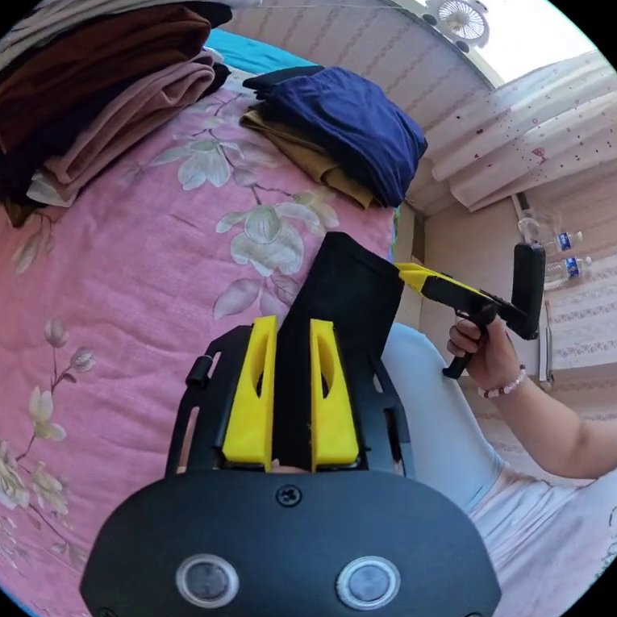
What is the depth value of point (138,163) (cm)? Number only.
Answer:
19.7
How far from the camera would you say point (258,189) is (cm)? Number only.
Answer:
25.9
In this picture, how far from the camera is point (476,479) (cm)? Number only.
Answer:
22.1
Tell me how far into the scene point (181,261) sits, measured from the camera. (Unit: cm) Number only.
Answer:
20.5
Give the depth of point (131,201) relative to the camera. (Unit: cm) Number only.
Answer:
18.8
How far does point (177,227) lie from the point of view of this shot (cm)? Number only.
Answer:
20.9
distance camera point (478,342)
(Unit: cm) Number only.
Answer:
25.1
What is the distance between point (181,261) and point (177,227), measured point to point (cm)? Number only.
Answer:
4.1
